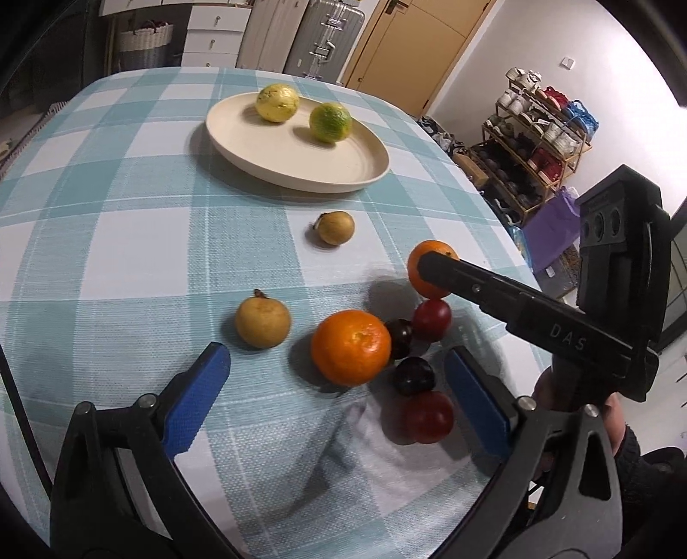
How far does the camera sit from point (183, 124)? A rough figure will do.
about 23 centimetres
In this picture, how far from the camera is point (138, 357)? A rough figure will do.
about 10 centimetres
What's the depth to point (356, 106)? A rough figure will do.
about 43 centimetres
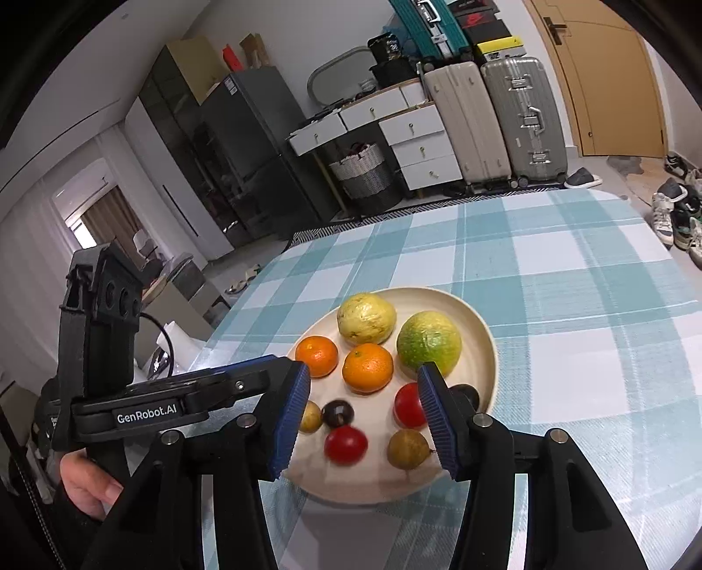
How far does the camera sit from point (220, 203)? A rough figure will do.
about 226 centimetres
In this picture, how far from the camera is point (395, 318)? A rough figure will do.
about 24 centimetres
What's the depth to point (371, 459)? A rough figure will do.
about 17 centimetres
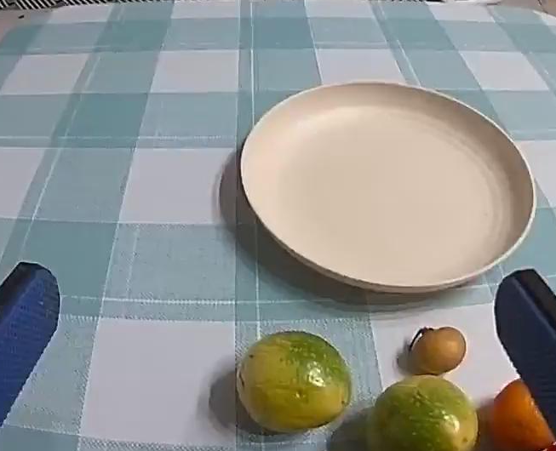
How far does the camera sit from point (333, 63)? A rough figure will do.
about 47 centimetres
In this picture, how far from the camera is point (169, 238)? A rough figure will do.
about 33 centimetres
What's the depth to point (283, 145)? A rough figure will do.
about 37 centimetres
